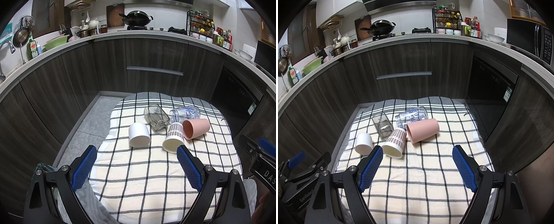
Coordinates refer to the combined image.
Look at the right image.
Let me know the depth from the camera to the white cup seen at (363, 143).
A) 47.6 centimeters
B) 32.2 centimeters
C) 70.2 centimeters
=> B
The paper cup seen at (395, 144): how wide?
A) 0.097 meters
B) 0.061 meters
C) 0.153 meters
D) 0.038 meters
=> B
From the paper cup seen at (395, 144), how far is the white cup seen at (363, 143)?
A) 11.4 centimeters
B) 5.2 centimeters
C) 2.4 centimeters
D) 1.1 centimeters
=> A
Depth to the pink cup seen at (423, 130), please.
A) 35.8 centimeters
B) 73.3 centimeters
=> A
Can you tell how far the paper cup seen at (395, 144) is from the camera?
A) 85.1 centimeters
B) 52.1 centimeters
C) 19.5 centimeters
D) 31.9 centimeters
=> D
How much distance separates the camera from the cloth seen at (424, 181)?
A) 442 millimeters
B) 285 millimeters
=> B
